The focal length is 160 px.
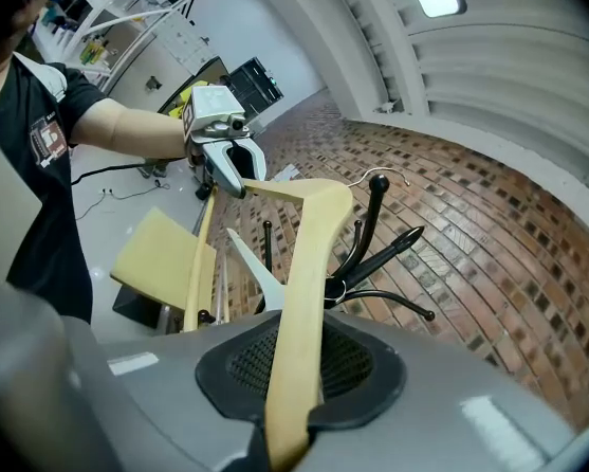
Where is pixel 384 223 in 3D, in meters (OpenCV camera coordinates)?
(0.359, -0.048, 0.583)

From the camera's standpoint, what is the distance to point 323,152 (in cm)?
125.0

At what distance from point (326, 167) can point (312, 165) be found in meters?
0.176

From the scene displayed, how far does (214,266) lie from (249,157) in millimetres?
1142

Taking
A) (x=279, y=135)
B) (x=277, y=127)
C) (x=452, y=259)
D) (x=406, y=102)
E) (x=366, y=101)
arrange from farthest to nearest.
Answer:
1. (x=277, y=127)
2. (x=279, y=135)
3. (x=366, y=101)
4. (x=406, y=102)
5. (x=452, y=259)

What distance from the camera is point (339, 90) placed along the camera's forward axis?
120.0 centimetres

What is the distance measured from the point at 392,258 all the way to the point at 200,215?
274.5 cm

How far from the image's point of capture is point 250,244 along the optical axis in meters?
1.061

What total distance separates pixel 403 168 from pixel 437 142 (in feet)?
1.015

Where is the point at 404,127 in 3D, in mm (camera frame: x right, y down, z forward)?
(766, -768, 846)

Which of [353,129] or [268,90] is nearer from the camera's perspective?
[353,129]

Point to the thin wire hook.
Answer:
(388, 168)

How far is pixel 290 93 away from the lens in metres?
4.633

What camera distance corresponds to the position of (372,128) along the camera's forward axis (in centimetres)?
105.6

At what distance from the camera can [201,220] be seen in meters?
2.236

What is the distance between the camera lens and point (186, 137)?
215 millimetres

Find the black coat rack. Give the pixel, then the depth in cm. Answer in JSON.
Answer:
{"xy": [386, 253], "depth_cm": 25.1}

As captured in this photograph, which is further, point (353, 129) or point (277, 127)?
point (277, 127)

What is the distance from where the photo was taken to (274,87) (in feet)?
14.704
